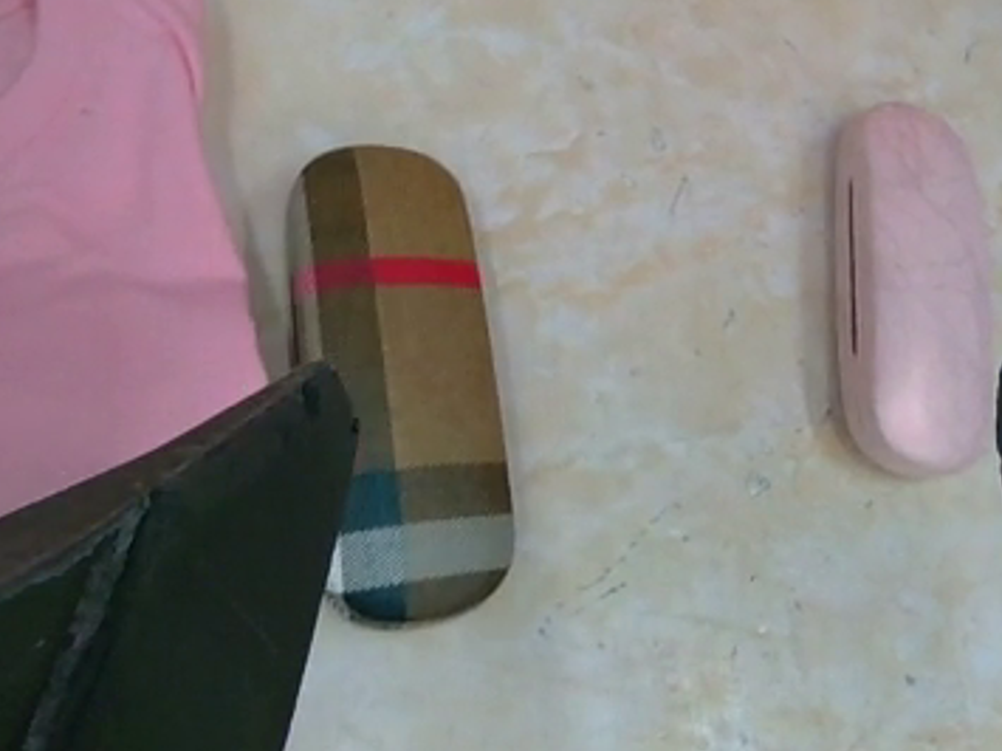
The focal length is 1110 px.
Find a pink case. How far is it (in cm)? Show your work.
Location: (915, 306)
Edges: (904, 105), (920, 474)
Size in the image = √((920 − 904)² + (474 − 105)²) = 369 px
Real size ≈ 15.5 cm
Distance from the camera = focal length × real size ÷ size in the image = 1110 × 15.5 ÷ 369 = 46.6 cm
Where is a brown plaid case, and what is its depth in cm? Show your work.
Location: (388, 303)
Edges: (364, 149), (431, 618)
Size in the image = √((431 − 364)² + (618 − 149)²) = 474 px
Real size ≈ 15.4 cm
Distance from the camera = focal length × real size ÷ size in the image = 1110 × 15.4 ÷ 474 = 36.1 cm
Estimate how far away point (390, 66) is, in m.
0.43
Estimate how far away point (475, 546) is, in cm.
33.6
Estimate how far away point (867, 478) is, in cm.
43.1
